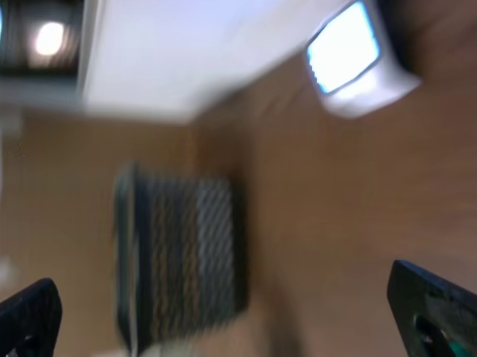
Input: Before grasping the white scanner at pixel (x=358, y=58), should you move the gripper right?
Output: Yes
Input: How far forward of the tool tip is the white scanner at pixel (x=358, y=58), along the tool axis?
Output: Still 34.0 cm.
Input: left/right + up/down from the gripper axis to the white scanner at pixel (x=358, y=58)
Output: The gripper should go 17.1 cm right and 4.2 cm up.
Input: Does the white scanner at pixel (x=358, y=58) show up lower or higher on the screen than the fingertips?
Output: The white scanner at pixel (x=358, y=58) is higher in the image.
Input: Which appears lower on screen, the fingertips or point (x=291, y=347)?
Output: In the image, point (x=291, y=347) appears lower than the fingertips.
